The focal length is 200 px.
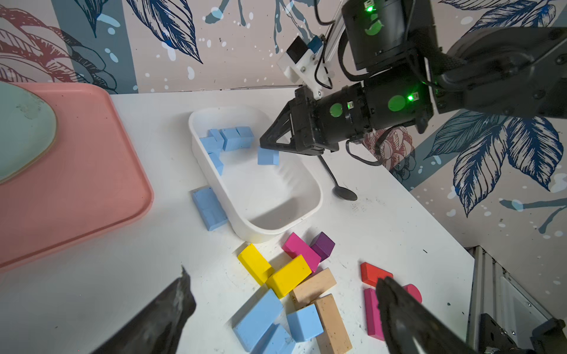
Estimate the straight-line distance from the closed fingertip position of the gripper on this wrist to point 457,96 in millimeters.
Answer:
194

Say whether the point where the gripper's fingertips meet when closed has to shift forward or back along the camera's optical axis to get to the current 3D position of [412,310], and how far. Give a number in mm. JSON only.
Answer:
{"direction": "back", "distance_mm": 24}

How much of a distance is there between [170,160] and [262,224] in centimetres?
18.7

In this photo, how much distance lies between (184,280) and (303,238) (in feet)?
0.915

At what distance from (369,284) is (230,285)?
23.8cm

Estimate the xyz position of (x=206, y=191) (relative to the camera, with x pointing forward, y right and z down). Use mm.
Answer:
(314, -119, 28)

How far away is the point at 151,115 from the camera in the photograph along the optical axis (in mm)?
375

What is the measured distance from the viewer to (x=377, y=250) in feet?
1.329

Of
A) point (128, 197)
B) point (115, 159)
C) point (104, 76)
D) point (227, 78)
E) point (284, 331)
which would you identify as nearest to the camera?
point (284, 331)

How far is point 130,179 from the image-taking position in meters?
0.288

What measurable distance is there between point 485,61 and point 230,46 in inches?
19.50

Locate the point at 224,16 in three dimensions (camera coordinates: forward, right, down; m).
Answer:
(0.436, -0.126, -0.322)

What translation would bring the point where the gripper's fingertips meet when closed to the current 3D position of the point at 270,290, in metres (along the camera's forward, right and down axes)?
(0.169, -0.015, 0.096)

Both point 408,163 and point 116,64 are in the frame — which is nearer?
point 116,64

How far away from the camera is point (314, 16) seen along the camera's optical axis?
59.2 cm

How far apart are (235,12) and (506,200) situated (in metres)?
0.793

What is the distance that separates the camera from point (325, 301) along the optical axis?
271 mm

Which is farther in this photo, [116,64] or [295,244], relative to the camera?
[116,64]

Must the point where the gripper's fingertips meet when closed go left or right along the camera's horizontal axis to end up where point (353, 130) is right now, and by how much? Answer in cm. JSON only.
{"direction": "right", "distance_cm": 8.1}

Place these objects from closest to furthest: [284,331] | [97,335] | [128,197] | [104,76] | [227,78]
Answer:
1. [97,335]
2. [284,331]
3. [128,197]
4. [104,76]
5. [227,78]

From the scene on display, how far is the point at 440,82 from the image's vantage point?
16.4 cm

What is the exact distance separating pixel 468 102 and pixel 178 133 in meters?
0.408

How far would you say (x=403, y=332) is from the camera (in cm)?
7.9

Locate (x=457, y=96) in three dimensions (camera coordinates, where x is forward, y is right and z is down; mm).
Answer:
(164, 145, -59)

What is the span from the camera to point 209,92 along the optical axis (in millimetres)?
488

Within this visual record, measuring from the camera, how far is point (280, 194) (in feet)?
1.272

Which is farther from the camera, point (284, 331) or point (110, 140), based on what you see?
point (110, 140)
